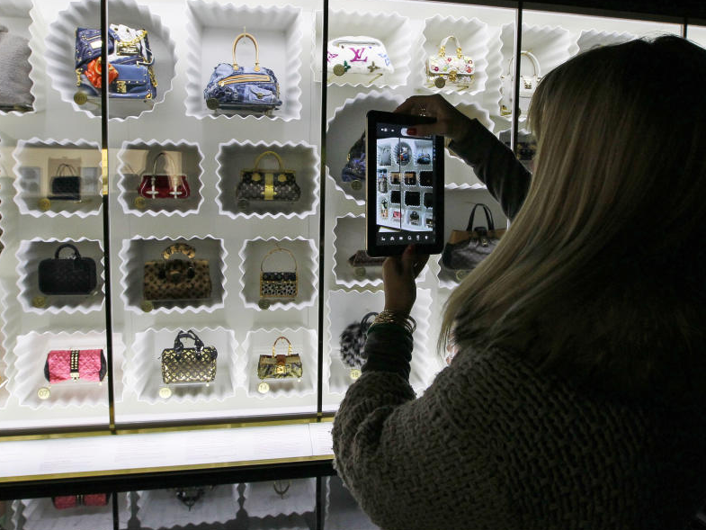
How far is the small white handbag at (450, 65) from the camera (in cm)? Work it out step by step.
Edges: (455, 36), (455, 90)
Real size ~ 27.6 cm
Size in pixels = 90 - 36 = 54 px
Focal length ~ 500 px
Distance = focal length * real size / size in pixels = 500 * 27.6 / 54 = 255.6 cm
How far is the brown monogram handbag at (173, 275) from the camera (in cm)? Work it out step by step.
Edges: (143, 272), (210, 272)
Real size ~ 32.9 cm
Size in pixels = 210 - 143 = 67 px
Distance = focal length * real size / size in pixels = 500 * 32.9 / 67 = 245.5 cm
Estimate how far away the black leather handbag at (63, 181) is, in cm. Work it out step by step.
Edges: (65, 162), (65, 200)
Real size ~ 17.6 cm
Size in pixels = 200 - 162 = 38 px
Distance = focal length * real size / size in pixels = 500 * 17.6 / 38 = 231.6 cm
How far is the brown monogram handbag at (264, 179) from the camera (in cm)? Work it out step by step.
Edges: (235, 192), (301, 192)
Real size ~ 32.4 cm
Size in pixels = 301 - 235 = 66 px
Distance = focal length * real size / size in pixels = 500 * 32.4 / 66 = 245.5 cm
